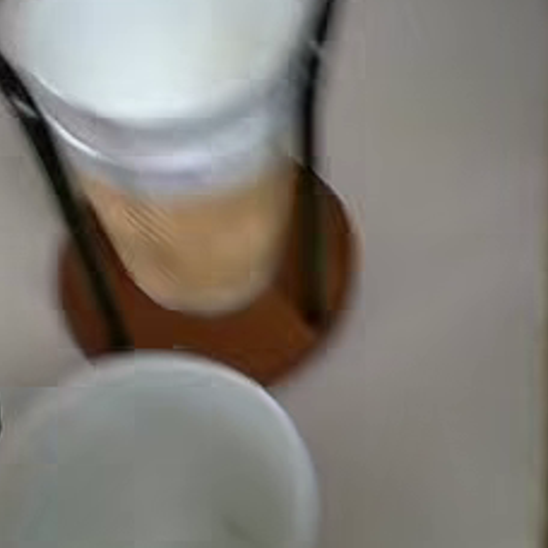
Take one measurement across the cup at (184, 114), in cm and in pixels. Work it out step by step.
Physical size ≈ 6.6 cm
Opposite edges: (36, 99), (294, 126)
Size in the image = √((294 − 36)² + (126 − 99)²) = 259 px
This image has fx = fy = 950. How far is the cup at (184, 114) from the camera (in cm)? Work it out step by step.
Depth = focal length × physical size / size in the image = 950 × 6.6 / 259 = 24.2 cm
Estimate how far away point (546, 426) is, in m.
0.300
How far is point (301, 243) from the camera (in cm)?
32.5
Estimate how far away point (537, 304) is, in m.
0.319
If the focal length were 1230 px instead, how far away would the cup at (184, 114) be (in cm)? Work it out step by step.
Depth = focal length × physical size / size in the image = 1230 × 6.6 / 259 = 31.3 cm
